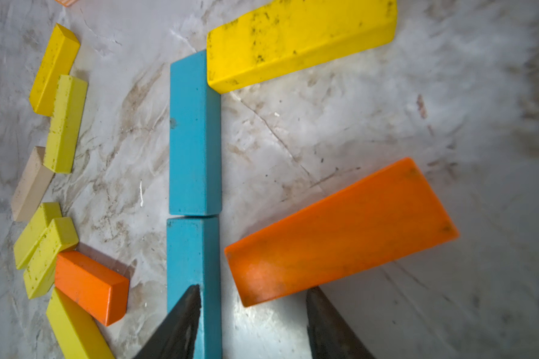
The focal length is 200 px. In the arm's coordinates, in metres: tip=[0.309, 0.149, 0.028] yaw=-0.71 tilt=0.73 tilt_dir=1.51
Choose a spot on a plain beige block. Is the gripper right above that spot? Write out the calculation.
Plain beige block: at (37, 176)
Where the gripper would land: (255, 296)
Offset right in the image: about -0.265 m
Offset up in the image: about 0.064 m
Image right, in the arm's axes = (cos(yaw), sin(yaw)) = (cos(-0.71), sin(-0.71)) = (0.758, -0.652)
Image up, in the arm's axes = (-sin(yaw), cos(yaw)) = (0.652, 0.758)
Move = offset right * image right + offset up * image up = -0.265 * (0.758, -0.652) + 0.064 * (0.652, 0.758) = (-0.159, 0.221) m
Target = tip + move = (0.309, 0.149) + (-0.159, 0.221) = (0.150, 0.370) m
Length of the move = sqrt((-0.159)^2 + 0.221^2) = 0.272 m
Lined up (within 0.02 m)? 0.272 >= 0.02, so no
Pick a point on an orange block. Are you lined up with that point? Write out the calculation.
Orange block: at (89, 283)
Where the gripper would land: (255, 296)
Offset right in the image: about -0.146 m
Offset up in the image: about -0.020 m (measured parallel to the ground, though from here the point appears above the landing spot)
Image right, in the arm's axes = (cos(yaw), sin(yaw)) = (cos(-0.71), sin(-0.71)) = (0.758, -0.652)
Image up, in the arm's axes = (-sin(yaw), cos(yaw)) = (0.652, 0.758)
Move = offset right * image right + offset up * image up = -0.146 * (0.758, -0.652) + (-0.020) * (0.652, 0.758) = (-0.124, 0.080) m
Target = tip + move = (0.309, 0.149) + (-0.124, 0.080) = (0.185, 0.229) m
Length of the move = sqrt((-0.124)^2 + 0.080^2) = 0.148 m
Lined up (within 0.02 m)? 0.148 >= 0.02, so no
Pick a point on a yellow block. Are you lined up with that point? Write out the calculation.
Yellow block: at (291, 35)
Where the gripper would land: (255, 296)
Offset right in the image: about 0.019 m
Offset up in the image: about 0.111 m
Image right, in the arm's axes = (cos(yaw), sin(yaw)) = (cos(-0.71), sin(-0.71)) = (0.758, -0.652)
Image up, in the arm's axes = (-sin(yaw), cos(yaw)) = (0.652, 0.758)
Move = offset right * image right + offset up * image up = 0.019 * (0.758, -0.652) + 0.111 * (0.652, 0.758) = (0.087, 0.072) m
Target = tip + move = (0.309, 0.149) + (0.087, 0.072) = (0.396, 0.221) m
Length of the move = sqrt(0.087^2 + 0.072^2) = 0.113 m
Lined up (within 0.02 m)? 0.113 >= 0.02, so no
